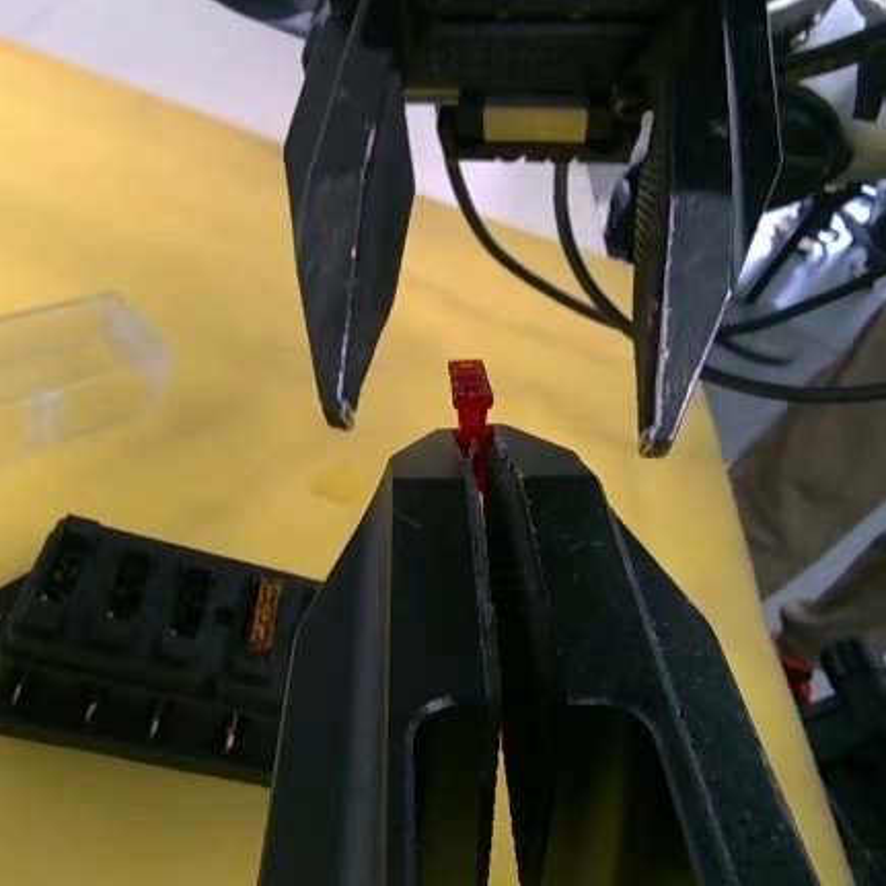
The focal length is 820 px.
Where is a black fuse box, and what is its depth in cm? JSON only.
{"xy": [134, 648], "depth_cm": 17.9}
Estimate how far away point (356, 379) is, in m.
0.11
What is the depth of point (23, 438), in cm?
24.0
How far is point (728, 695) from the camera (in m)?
0.06
